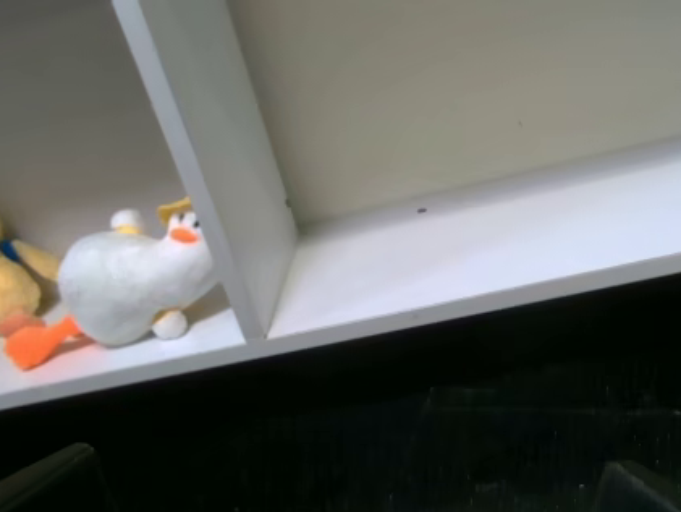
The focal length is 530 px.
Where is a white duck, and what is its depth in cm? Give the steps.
Pixel: (135, 276)
Endpoints: (94, 233), (117, 344)
Apparent size = √((117 - 94)² + (344 - 233)²) = 113 px
Actual size ≈ 7.5 cm
Depth = focal length × actual size / apparent size = 530 × 7.5 / 113 = 35.2 cm
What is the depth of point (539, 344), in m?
0.385
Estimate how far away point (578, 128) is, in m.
0.451
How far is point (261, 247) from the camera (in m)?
0.354
